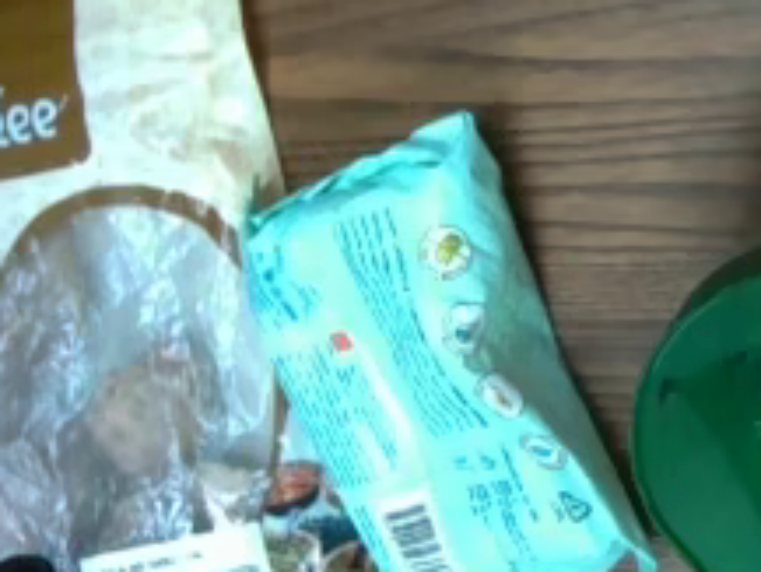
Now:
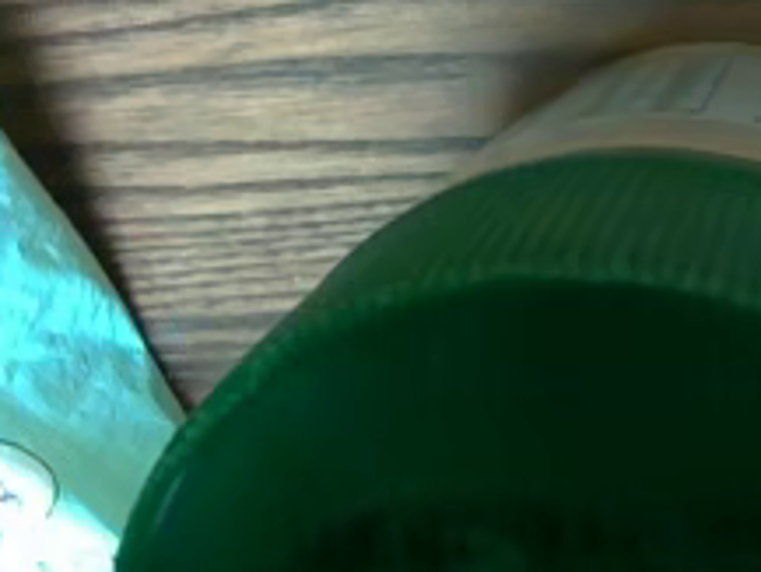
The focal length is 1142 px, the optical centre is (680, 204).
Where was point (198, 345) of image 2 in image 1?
[581, 337]
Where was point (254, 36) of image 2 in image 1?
[636, 170]
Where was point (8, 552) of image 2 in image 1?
[487, 435]
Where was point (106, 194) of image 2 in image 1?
[546, 249]
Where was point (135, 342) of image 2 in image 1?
[549, 332]
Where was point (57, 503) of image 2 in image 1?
[524, 408]
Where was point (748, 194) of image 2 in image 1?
out of view
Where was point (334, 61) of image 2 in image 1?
[679, 185]
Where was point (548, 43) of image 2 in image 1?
out of view
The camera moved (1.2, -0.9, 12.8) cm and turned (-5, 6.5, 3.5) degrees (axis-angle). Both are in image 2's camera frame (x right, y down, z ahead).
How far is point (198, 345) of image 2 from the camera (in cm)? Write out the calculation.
Same point in image 1: (581, 337)
Lens distortion: small
Corrected for the turn = (581, 337) rotated by (5, -6.5, -3.5) degrees = (455, 248)
Disparity in x = 455 - 198 = 257 px
Pixels from centre = 455 - 680 = -225 px
Depth = (focal length * move right - pixels from centre * move ahead) / disparity = (1142 * 1.2 - (-225) * 12.8) / 257 = (1370.4 - (-2880)) / 257 = 4250.4 / 257 = 16.5 cm
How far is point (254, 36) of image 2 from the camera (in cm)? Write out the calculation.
Same point in image 1: (636, 170)
Lens distortion: small
Corrected for the turn = (636, 170) rotated by (5, -6.5, -3.5) degrees = (499, 76)
Disparity in x = 499 - 254 = 245 px
Pixels from centre = 499 - 680 = -181 px
Depth = (focal length * move right - pixels from centre * move ahead) / disparity = (1142 * 1.2 - (-181) * 12.8) / 245 = (1370.4 - (-2316.8)) / 245 = 3687.2 / 245 = 15.0 cm
